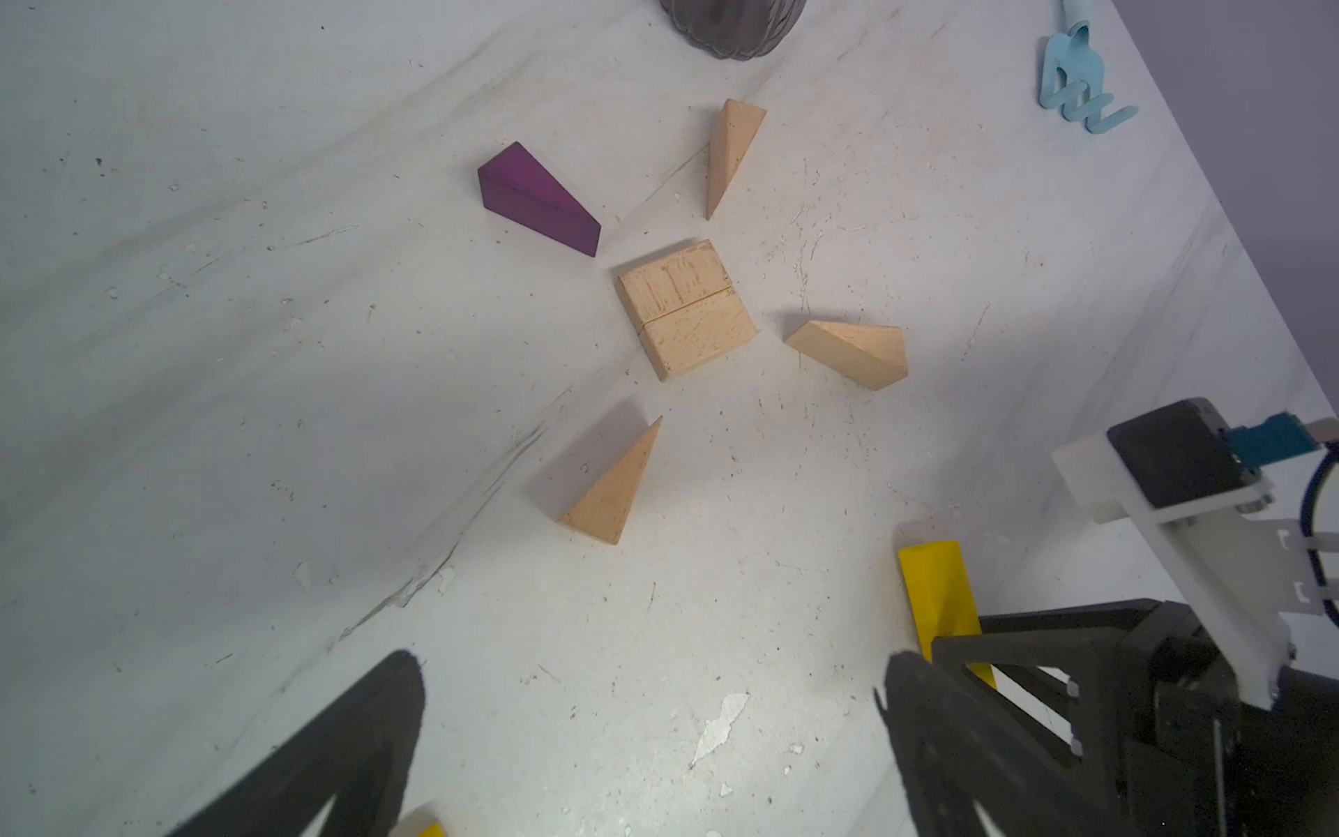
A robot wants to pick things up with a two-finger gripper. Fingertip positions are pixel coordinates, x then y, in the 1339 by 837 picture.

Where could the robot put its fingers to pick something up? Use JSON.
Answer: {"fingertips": [[834, 382], [850, 319]]}

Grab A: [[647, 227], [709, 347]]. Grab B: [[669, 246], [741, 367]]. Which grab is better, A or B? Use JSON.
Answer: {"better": "B", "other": "finger_hits_object"}

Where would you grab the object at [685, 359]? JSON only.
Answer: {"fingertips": [[621, 342], [741, 290]]}

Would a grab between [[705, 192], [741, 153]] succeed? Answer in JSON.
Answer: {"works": false, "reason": "finger_hits_object"}

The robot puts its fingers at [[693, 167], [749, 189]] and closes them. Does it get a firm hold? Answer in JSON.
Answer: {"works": true}

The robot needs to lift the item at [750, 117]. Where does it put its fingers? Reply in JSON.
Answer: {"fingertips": [[693, 161], [752, 183]]}

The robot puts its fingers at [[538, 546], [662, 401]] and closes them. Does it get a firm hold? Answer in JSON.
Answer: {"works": true}

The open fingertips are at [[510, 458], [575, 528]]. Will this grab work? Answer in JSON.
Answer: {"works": false, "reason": "finger_hits_object"}

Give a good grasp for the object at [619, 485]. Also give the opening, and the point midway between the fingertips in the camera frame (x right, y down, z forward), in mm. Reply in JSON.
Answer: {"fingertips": [[591, 453], [651, 521]], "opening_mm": 42, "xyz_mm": [-18, 33, 224]}

